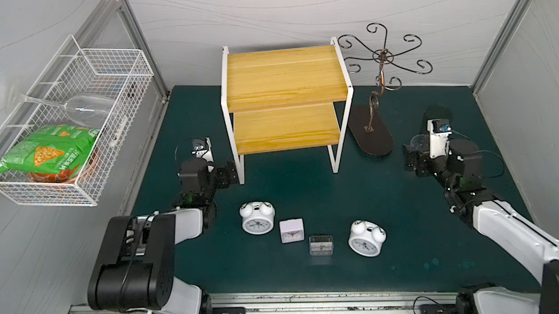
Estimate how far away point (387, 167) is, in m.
1.04
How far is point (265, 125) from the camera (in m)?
0.92
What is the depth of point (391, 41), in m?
0.91
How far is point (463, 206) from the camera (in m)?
0.64
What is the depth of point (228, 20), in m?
1.05
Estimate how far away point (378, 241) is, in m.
0.79
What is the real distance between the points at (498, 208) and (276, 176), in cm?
59.8
